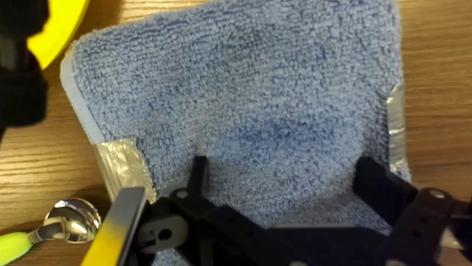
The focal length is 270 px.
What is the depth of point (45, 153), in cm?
18.5
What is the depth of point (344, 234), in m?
0.092
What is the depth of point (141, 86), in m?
0.156
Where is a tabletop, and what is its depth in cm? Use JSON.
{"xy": [439, 92], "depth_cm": 17.3}
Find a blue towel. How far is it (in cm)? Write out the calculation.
Position in the image: (251, 89)
Opposite edges: (77, 116), (386, 116)
Span in pixels = 386 - 77 = 309 px
Actual span ≈ 17.9 cm
Distance = focal length · actual span / span in pixels = 270 · 17.9 / 309 = 15.6 cm
